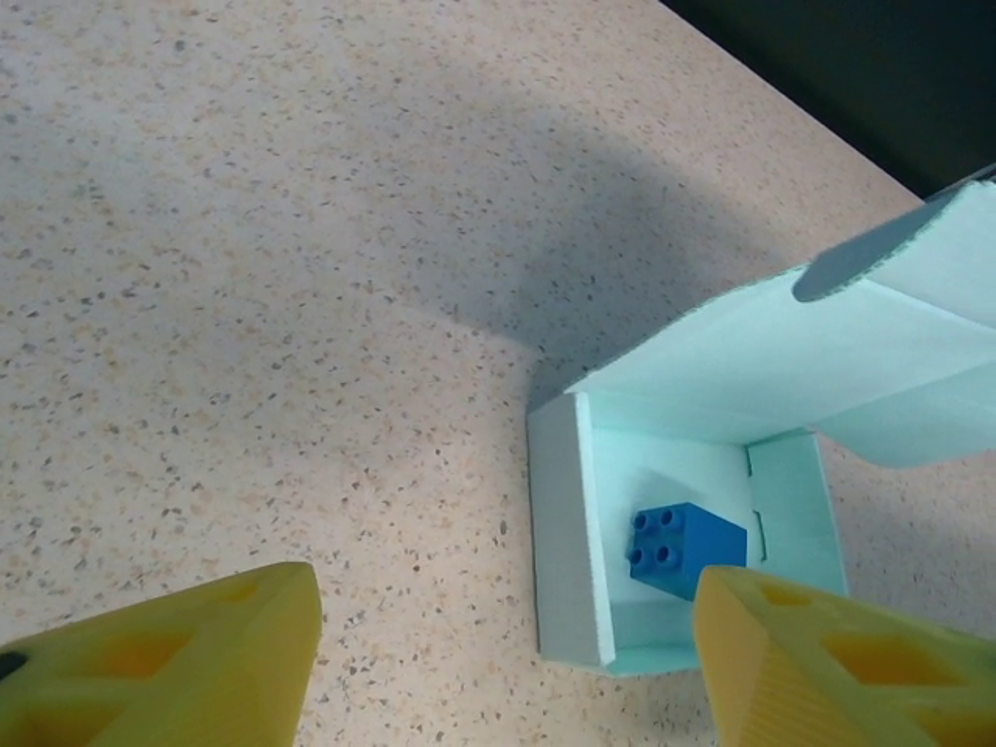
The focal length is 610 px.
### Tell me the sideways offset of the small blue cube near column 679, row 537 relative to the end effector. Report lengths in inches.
Right by 2.9 inches.

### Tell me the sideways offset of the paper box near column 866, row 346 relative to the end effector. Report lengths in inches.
Right by 4.8 inches.

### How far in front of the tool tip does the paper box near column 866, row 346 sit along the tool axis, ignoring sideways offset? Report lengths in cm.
~12.1 centimetres.

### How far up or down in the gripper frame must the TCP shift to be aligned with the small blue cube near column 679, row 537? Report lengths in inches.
Down by 4.2 inches.

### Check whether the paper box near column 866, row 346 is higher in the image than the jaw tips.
Yes.

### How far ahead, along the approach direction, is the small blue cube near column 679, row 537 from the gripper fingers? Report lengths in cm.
~13.2 centimetres.

